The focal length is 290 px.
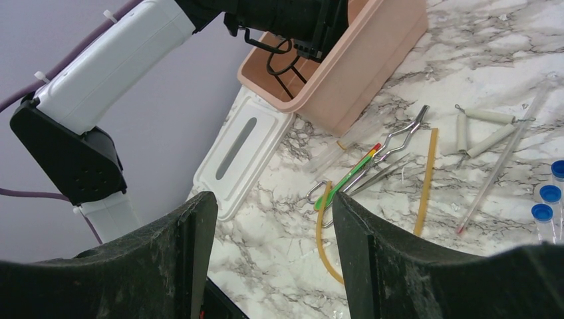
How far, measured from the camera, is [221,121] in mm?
855

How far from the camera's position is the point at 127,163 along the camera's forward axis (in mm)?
708

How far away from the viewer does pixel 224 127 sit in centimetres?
75.6

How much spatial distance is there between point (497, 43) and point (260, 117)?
44.7 centimetres

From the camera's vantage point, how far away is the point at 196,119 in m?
0.804

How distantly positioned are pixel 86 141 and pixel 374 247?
1.136 feet

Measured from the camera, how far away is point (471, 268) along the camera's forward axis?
43 mm

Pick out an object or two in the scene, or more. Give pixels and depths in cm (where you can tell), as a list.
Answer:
- amber tube (428, 173): 37.8 cm
- tub (372, 53): 42.2 cm
- lid (256, 153): 62.3 cm
- wire ring (282, 63)

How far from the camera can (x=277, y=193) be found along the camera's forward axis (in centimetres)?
55.6

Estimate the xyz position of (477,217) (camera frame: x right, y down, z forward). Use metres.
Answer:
(0.222, 0.064, 0.327)

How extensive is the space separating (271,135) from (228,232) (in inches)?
8.82

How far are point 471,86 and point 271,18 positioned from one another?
28.5cm

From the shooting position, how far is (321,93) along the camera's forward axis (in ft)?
1.321

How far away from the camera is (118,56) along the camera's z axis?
12.08 inches

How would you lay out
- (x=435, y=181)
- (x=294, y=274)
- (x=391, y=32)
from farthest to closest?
(x=294, y=274) > (x=391, y=32) > (x=435, y=181)

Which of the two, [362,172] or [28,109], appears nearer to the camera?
[28,109]

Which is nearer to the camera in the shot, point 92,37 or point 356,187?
point 92,37

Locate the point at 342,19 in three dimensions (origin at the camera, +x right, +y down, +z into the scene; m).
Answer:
(0.081, -0.193, 0.391)
